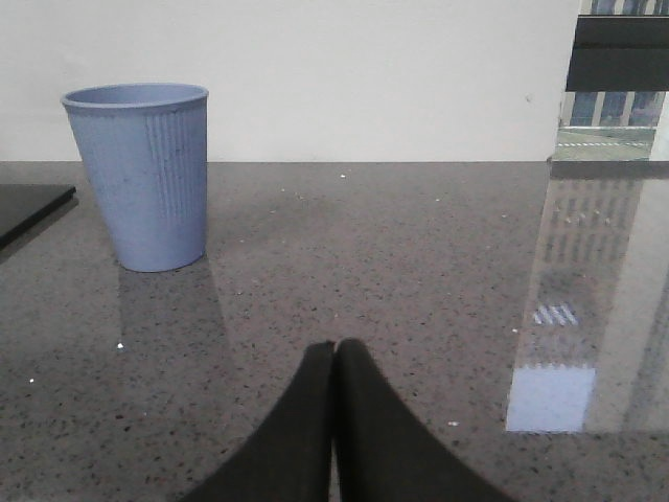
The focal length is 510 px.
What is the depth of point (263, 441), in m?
0.07
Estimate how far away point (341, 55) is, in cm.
51.7
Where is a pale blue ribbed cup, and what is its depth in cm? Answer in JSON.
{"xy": [143, 176], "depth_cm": 29.5}
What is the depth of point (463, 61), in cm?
52.5
